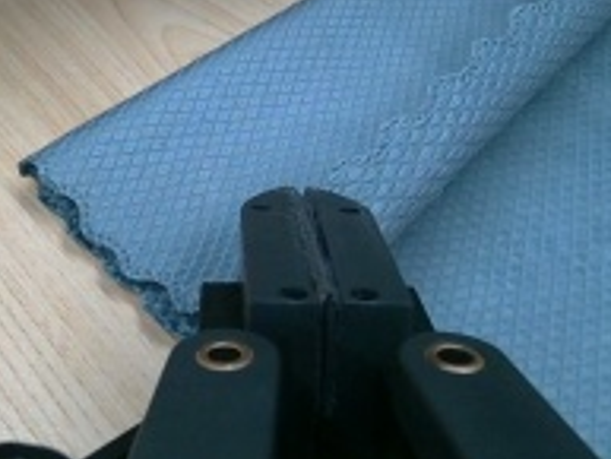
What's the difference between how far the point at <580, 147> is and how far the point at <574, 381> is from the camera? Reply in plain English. Taking the point at <574, 381> as the reference, the point at <580, 147> is farther away by 3.6 centimeters.
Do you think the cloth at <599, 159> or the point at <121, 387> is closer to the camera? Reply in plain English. Depth-wise, of the cloth at <599, 159> and the point at <121, 387>, the nearer is the point at <121, 387>.
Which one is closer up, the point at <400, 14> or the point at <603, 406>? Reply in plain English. Of the point at <400, 14> and the point at <603, 406>, the camera is closer to the point at <603, 406>.
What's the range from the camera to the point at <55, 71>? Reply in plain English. Seen from the camera, the point at <55, 71> lies at a depth of 17.8 centimeters.
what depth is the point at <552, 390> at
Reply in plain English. The estimated depth of the point at <552, 390> from the camera is 13.2 centimeters.
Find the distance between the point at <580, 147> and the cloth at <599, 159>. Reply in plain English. A string stretched from the point at <580, 147> to the cloth at <599, 159> would measure 0.5 centimeters.
